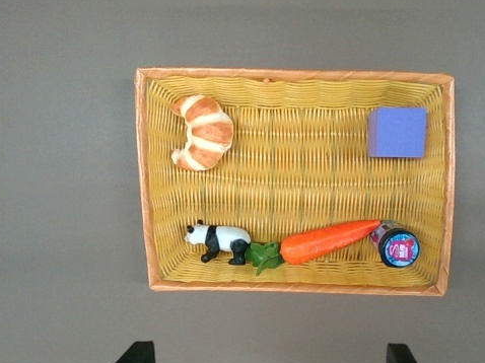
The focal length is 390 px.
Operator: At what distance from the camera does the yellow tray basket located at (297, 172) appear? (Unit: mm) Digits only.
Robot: 554
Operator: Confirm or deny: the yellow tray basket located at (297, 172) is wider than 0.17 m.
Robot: Yes.
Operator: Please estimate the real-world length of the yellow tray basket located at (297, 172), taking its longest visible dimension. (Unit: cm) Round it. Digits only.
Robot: 40
